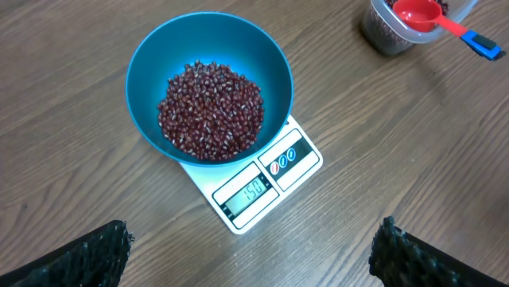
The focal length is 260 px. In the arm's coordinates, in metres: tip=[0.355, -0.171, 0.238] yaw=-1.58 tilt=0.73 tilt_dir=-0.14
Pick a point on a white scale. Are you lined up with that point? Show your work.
White scale: at (244, 187)
Where the gripper would land if lowered straight down: (232, 220)
Offset right in the image ≈ 0.013 m
Offset up in the image ≈ 0.040 m
Image right, in the arm's axes = (cos(yaw), sin(yaw)) = (cos(-1.58), sin(-1.58)) = (-0.009, -1.000)
Image up, in the arm's axes = (-sin(yaw), cos(yaw)) = (1.000, -0.009)
Move = offset right × image right + offset up × image up = 0.013 × (-0.009, -1.000) + 0.040 × (1.000, -0.009) = (0.040, -0.013) m
Goal = tip + move = (0.355, -0.171) + (0.040, -0.013) = (0.395, -0.184) m
Distance to move = √(0.040² + (-0.013)²) = 0.042 m
Lined up (within 0.02 m)? 0.042 ≥ 0.02, so no
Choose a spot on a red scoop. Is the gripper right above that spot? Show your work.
Red scoop: at (419, 12)
Where the gripper would land if lowered straight down: (232, 220)
Offset right in the image ≈ 0.268 m
Offset up in the image ≈ 0.299 m
Image right, in the arm's axes = (cos(yaw), sin(yaw)) = (cos(-1.58), sin(-1.58)) = (-0.009, -1.000)
Image up, in the arm's axes = (-sin(yaw), cos(yaw)) = (1.000, -0.009)
Move = offset right × image right + offset up × image up = 0.268 × (-0.009, -1.000) + 0.299 × (1.000, -0.009) = (0.297, -0.271) m
Goal = tip + move = (0.355, -0.171) + (0.297, -0.271) = (0.652, -0.442) m
Distance to move = √(0.297² + (-0.271)²) = 0.402 m
Lined up (within 0.02 m)? 0.402 ≥ 0.02, so no
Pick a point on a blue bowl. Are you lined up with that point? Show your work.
Blue bowl: at (207, 37)
Where the gripper would land if lowered straight down: (232, 220)
Offset right in the image ≈ -0.038 m
Offset up in the image ≈ 0.208 m
Image right, in the arm's axes = (cos(yaw), sin(yaw)) = (cos(-1.58), sin(-1.58)) = (-0.009, -1.000)
Image up, in the arm's axes = (-sin(yaw), cos(yaw)) = (1.000, -0.009)
Move = offset right × image right + offset up × image up = -0.038 × (-0.009, -1.000) + 0.208 × (1.000, -0.009) = (0.208, 0.036) m
Goal = tip + move = (0.355, -0.171) + (0.208, 0.036) = (0.563, -0.135) m
Distance to move = √(0.208² + 0.036²) = 0.211 m
Lined up (within 0.02 m)? 0.211 ≥ 0.02, so no
